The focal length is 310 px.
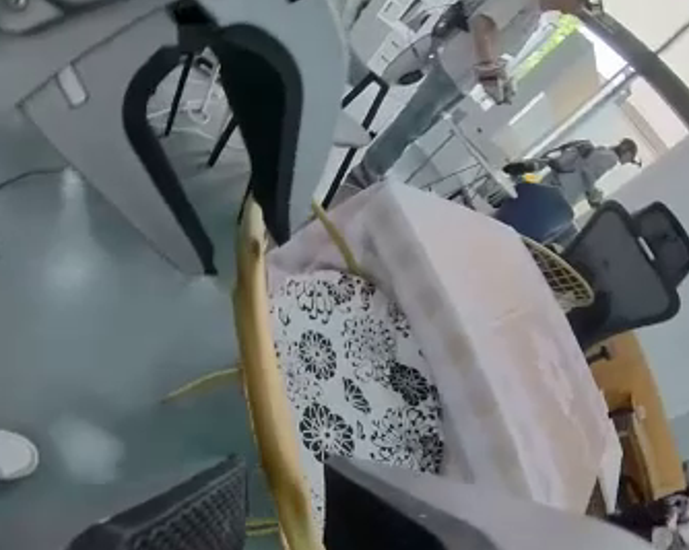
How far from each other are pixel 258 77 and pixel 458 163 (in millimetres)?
3424

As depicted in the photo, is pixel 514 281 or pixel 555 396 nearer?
pixel 555 396

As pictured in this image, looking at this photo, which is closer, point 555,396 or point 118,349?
point 555,396

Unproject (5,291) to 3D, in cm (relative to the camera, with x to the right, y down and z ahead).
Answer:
(-93.1, 2.3, 55.4)

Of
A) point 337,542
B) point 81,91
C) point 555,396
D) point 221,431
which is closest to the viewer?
point 81,91

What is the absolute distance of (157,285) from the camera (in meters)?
0.88

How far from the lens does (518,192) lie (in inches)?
71.53

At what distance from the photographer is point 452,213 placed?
24.60 inches

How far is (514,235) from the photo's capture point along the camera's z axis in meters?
0.90

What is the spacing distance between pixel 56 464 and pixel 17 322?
402 millimetres

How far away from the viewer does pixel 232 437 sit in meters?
0.77

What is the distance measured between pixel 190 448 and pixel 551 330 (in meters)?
0.95

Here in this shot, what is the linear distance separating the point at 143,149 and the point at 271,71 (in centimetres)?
5.0

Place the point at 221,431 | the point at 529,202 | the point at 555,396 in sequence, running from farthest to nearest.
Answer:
the point at 529,202 > the point at 221,431 > the point at 555,396

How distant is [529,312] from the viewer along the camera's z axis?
623 millimetres

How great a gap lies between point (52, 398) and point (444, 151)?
3.59 metres

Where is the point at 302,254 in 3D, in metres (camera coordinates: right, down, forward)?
(-0.086, -0.043, 0.636)

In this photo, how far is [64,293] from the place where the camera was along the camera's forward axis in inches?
26.48

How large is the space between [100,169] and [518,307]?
67.3 cm

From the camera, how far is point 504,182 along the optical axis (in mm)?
1355

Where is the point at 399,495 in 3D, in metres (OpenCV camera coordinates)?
(0.017, 0.060, 0.075)

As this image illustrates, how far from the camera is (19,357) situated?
0.51 m

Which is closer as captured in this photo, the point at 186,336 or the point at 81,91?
the point at 81,91
